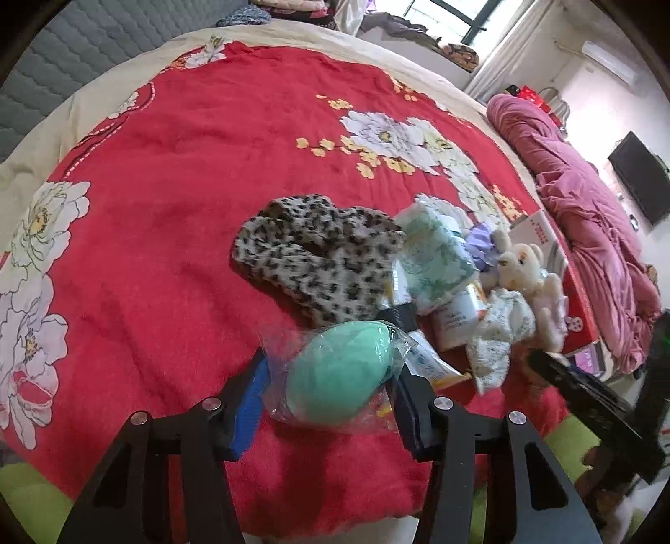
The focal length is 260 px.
Operator: Where along the depth axis is the surface at (218,151), counting from the camera (metres)? Leave out the unit.
Robot: 0.198
Operator: Where along the depth axis is the surface at (152,266), counting from the camera (metres)? Leave out the unit.
Robot: 0.132
Operator: Where along the depth axis is the surface at (359,104), counting from the camera (metres)? Leave out the unit.
Robot: 0.362
Operator: Where along the depth axis is the surface at (154,235), counting from the camera (metres)? Leave out the unit.
Robot: 0.141
Operator: Where along the depth axis is the surface at (194,398), counting from the camera (metres)? Leave out the unit.
Robot: 0.110
